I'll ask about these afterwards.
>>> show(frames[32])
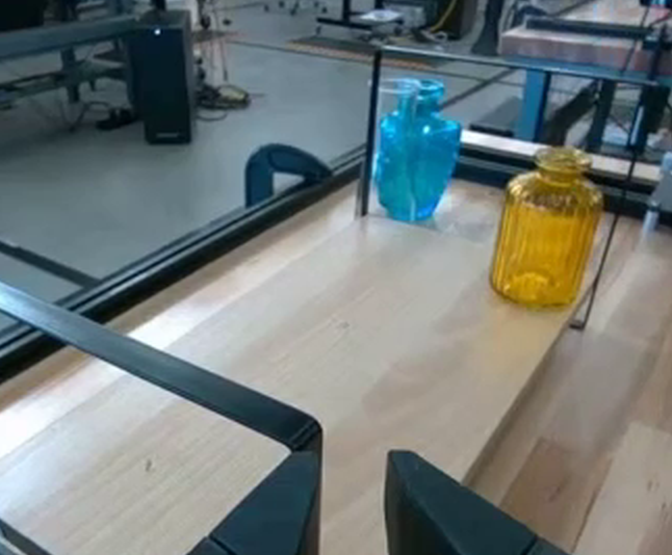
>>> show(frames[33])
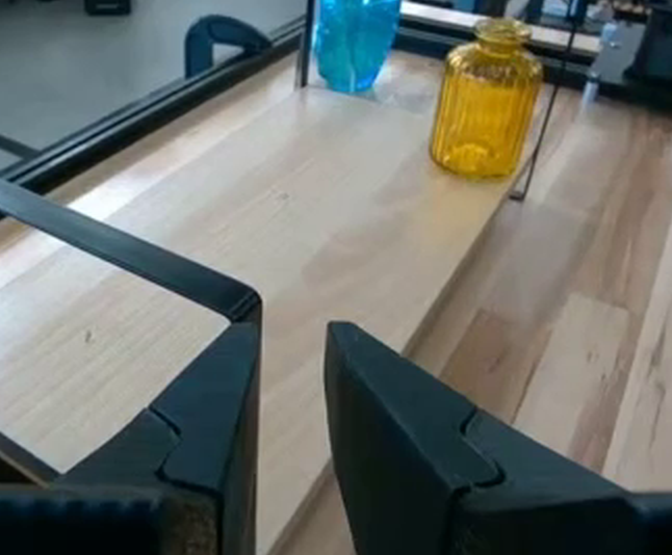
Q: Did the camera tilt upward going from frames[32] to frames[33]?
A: no
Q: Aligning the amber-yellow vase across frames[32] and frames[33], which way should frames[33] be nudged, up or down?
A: down
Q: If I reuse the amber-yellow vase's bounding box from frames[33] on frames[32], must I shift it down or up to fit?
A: down
